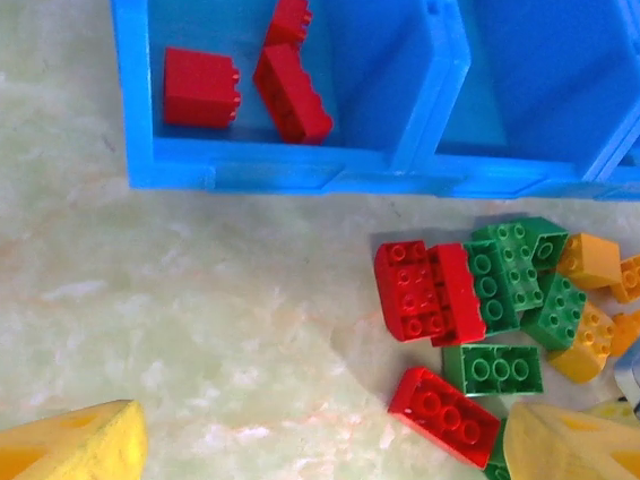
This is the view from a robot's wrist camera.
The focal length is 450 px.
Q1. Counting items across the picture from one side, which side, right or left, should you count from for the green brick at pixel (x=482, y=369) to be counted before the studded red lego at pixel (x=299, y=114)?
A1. right

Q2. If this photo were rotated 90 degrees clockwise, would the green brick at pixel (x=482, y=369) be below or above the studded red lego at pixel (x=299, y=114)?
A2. below

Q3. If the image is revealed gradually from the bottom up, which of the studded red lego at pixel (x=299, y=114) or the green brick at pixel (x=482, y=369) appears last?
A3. the studded red lego

